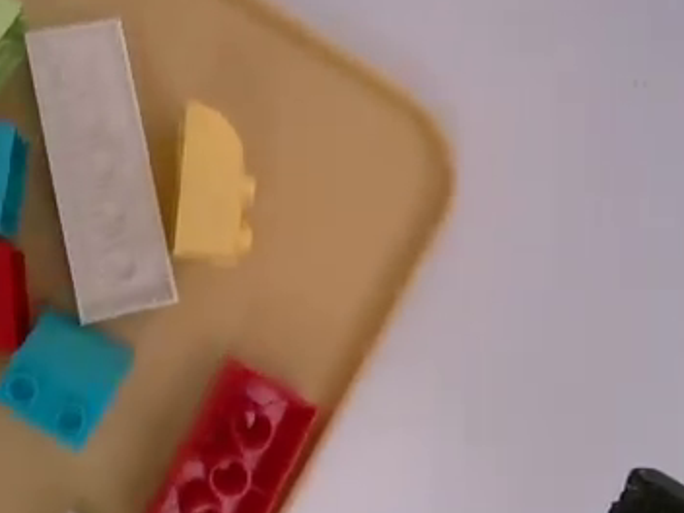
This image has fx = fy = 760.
In this image, the surface at column 432, row 482 is behind the red brick @ column 234, row 478 by roughly 4.4 centimeters.
Taking depth into account, the surface at column 315, row 121 and the red brick @ column 234, row 478 are 12.6 centimeters apart.
The camera's distance to the surface at column 274, row 24 comes out to 26.9 centimeters.
The range from the camera to the surface at column 646, row 391 is 30.7 centimeters.
The camera sees the surface at column 327, row 284 at a depth of 27.2 centimeters.
Seen from the camera, the surface at column 315, row 121 lies at a depth of 27.4 centimeters.
